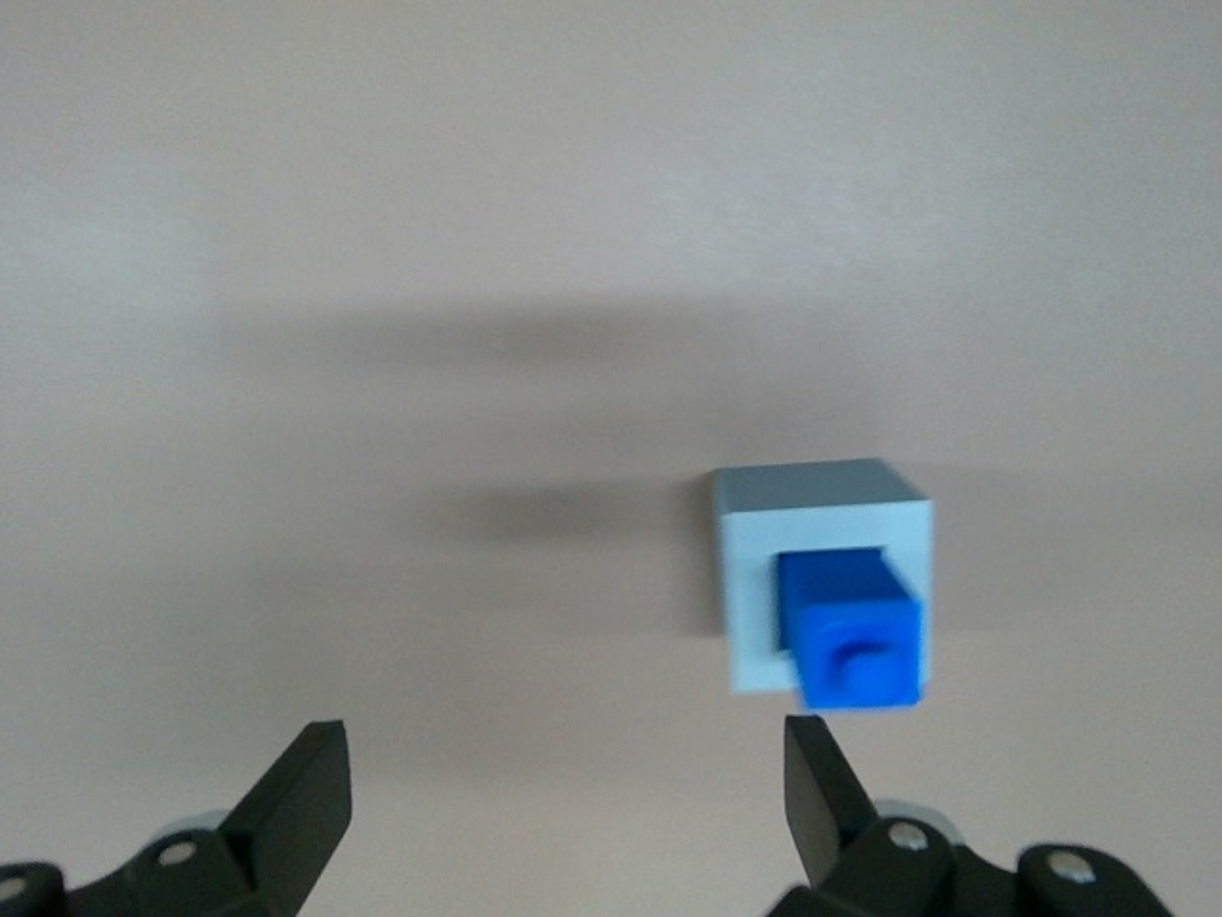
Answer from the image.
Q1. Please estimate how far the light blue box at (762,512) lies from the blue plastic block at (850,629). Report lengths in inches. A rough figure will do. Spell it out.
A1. Three inches.

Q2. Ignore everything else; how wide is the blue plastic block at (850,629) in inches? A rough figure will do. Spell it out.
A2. Two inches.

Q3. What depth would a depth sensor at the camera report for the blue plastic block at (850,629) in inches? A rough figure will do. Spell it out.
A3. Twelve inches.

